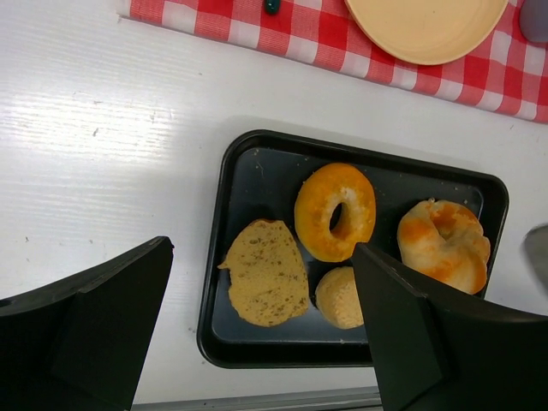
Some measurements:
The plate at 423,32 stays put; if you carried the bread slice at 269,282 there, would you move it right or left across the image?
right
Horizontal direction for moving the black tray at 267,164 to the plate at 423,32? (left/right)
right
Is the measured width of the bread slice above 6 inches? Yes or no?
no
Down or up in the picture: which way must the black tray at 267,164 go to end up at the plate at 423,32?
up
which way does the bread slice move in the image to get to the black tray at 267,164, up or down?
up
